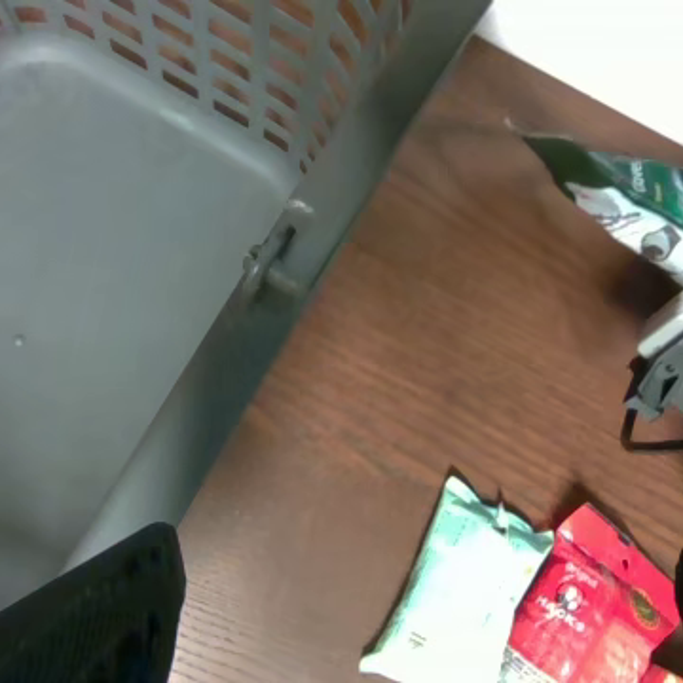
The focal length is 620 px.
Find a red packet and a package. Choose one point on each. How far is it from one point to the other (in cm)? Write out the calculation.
Red packet: pixel (596, 617), depth ≈ 39.6 cm
Package: pixel (482, 556), depth ≈ 39.8 cm
Difference across the image ≈ 8.3 cm
Depth difference = 39.8 − 39.6 = 0.2 cm
Distance = √(difference across the image² + depth difference²) = √(8.3² + 0.2²) = 8.3 cm
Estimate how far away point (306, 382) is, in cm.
41.7
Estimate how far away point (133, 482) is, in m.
0.137
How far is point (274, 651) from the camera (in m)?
0.384
